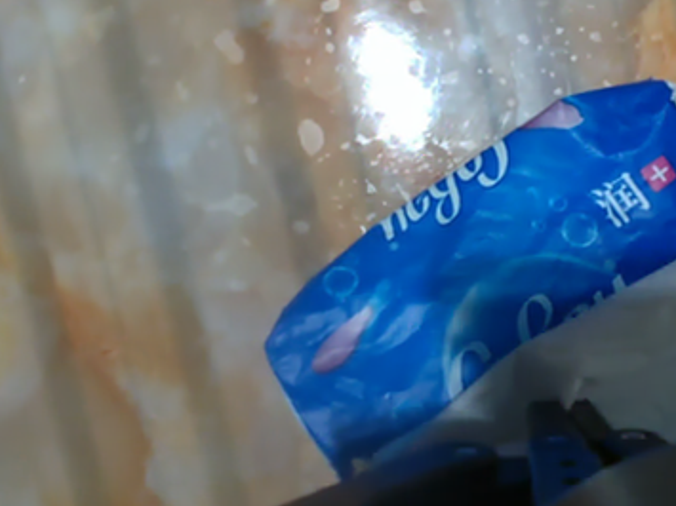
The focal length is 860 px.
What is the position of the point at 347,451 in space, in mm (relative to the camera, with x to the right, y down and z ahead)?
(3, 55, 243)

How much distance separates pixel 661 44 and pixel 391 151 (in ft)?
0.306

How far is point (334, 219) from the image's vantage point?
284mm

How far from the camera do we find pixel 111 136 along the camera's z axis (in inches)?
11.46

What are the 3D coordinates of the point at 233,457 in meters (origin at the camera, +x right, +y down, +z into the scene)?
(-0.034, 0.068, 0.295)

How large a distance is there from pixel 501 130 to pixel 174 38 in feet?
0.364

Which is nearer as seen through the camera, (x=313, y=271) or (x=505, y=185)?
(x=505, y=185)

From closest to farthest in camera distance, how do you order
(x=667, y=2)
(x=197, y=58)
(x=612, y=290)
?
(x=612, y=290), (x=667, y=2), (x=197, y=58)

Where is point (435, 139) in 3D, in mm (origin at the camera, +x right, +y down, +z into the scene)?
(32, -37, 278)

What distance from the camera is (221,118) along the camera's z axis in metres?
0.286

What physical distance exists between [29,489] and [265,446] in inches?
3.19

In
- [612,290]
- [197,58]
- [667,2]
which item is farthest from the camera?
[197,58]

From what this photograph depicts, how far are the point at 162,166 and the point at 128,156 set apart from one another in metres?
0.012

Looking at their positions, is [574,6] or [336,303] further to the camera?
[574,6]

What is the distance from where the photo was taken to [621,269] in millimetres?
236

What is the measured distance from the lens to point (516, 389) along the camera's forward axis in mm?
227

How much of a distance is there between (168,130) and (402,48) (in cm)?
8.1

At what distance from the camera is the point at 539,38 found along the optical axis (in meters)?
0.271

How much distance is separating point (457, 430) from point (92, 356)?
132 millimetres

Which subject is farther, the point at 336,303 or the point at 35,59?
the point at 35,59

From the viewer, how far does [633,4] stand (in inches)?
10.49

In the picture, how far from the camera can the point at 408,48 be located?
0.277 m

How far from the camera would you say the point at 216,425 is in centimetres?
29.5
